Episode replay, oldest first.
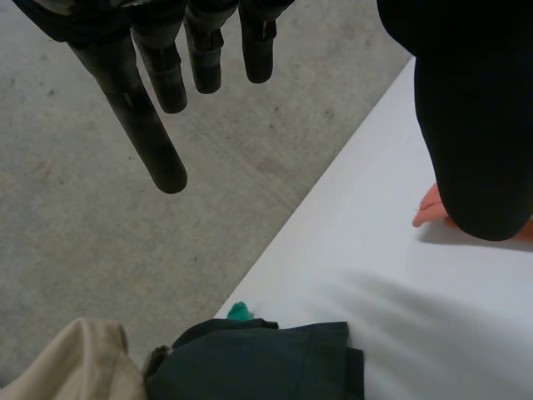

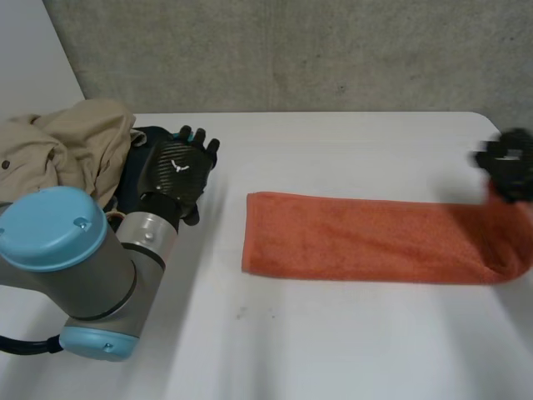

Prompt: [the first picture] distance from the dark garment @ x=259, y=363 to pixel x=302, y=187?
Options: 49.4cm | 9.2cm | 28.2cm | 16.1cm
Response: 49.4cm

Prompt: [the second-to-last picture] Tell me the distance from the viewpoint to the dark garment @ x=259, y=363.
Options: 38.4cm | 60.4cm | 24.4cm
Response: 24.4cm

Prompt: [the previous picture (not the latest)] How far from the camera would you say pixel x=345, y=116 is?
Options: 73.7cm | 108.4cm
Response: 73.7cm

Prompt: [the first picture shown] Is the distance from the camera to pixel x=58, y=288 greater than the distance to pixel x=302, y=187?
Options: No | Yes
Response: No

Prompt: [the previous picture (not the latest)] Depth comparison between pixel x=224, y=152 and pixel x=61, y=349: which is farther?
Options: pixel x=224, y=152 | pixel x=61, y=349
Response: pixel x=224, y=152

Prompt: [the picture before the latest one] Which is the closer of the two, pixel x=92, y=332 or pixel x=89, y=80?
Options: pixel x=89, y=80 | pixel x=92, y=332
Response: pixel x=92, y=332

